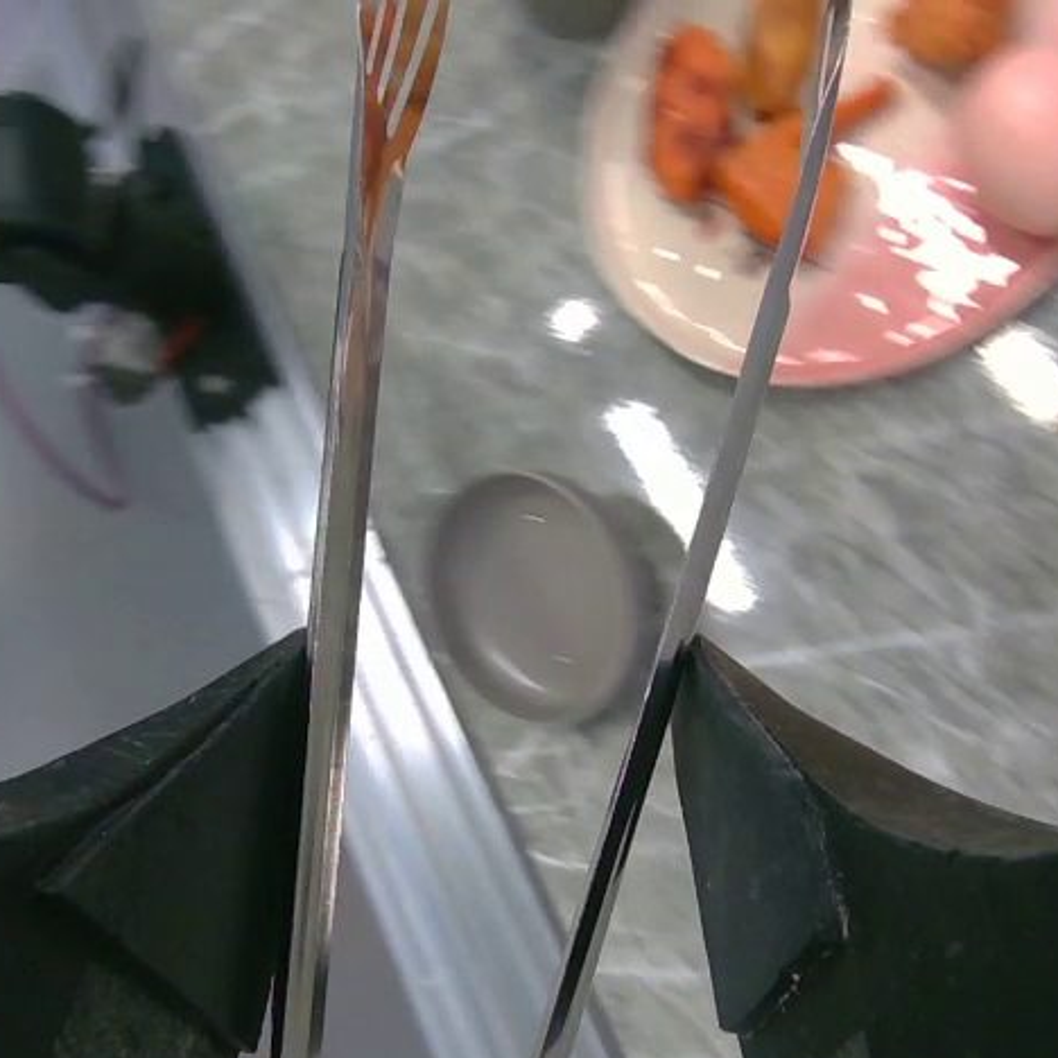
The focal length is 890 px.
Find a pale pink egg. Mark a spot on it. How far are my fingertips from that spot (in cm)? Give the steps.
Where the fingertips would meet: at (495, 648), depth ≈ 14.9 cm
Pale pink egg: at (1036, 123), depth ≈ 27.5 cm
Ahead = object depth - fingertip depth = 27.5 - 14.9 = 12.6 cm
Right of the fingertips ≈ 16.4 cm
Down from the fingertips ≈ -14.8 cm
Total distance = √(ahead² + right² + down²) = √(12.6² + 16.4² + (-14.8)²) = 25.4 cm
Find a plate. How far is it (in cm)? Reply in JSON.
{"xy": [921, 276], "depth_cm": 32.9}
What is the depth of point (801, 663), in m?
0.35
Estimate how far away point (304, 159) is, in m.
0.51
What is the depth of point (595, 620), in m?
0.39
